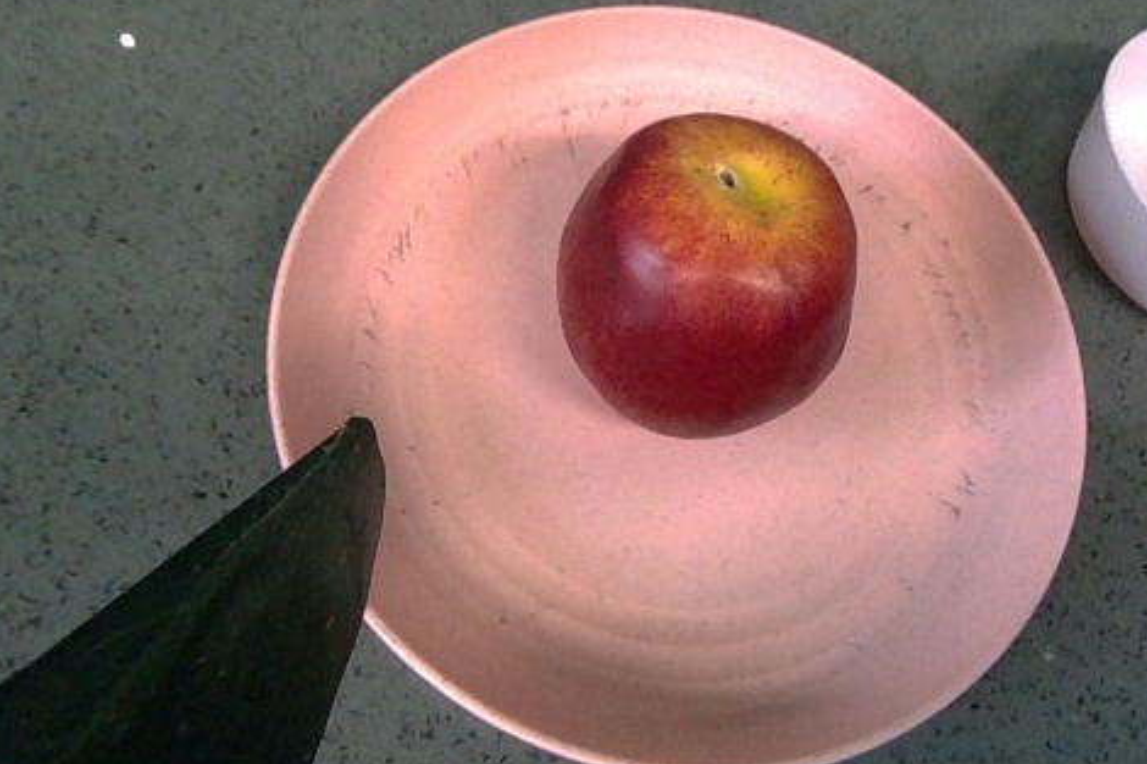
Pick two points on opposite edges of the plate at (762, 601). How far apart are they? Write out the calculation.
Real size ≈ 22.2 cm
Opposite edges: (490, 35), (871, 745)
Size in the image = √((871 − 490)² + (745 − 35)²) = 806 px
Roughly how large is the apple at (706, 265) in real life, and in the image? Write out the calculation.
Real size ≈ 8.0 cm
Opposite edges: (706, 113), (706, 435)
Size in the image = 435 − 113 = 322 px
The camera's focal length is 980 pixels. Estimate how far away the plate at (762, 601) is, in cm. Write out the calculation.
Depth = focal length × real size / size in the image = 980 × 22.2 / 806 = 27.0 cm
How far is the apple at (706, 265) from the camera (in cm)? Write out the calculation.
Depth = focal length × real size / size in the image = 980 × 8.0 / 322 = 24.3 cm
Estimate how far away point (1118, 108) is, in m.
0.357
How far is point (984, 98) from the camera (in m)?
0.369
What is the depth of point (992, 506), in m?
0.267
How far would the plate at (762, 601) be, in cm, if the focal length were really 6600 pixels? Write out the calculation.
Depth = focal length × real size / size in the image = 6600 × 22.2 / 806 = 181.8 cm
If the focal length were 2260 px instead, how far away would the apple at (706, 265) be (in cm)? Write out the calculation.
Depth = focal length × real size / size in the image = 2260 × 8.0 / 322 = 56.1 cm
